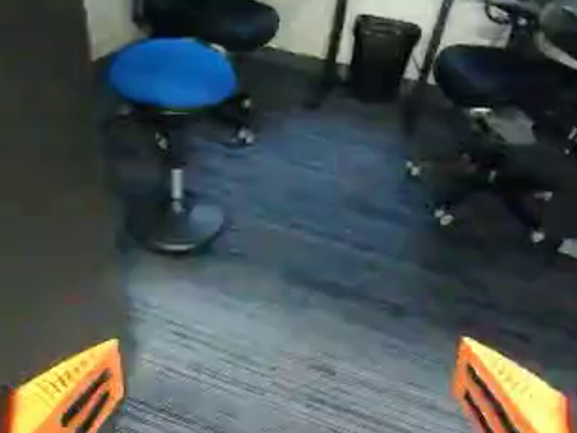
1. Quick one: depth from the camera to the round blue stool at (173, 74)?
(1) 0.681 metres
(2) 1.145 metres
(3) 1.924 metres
2
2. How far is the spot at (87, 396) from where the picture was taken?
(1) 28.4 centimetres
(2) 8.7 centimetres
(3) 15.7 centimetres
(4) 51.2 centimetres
3
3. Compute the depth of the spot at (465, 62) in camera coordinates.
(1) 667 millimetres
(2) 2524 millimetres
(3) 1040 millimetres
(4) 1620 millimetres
4
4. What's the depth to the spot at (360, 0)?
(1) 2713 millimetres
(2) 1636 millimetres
1
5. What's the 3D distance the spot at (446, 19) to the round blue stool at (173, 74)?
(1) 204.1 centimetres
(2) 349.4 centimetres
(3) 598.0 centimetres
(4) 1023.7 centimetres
1
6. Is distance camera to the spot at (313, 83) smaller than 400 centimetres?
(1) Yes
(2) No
1
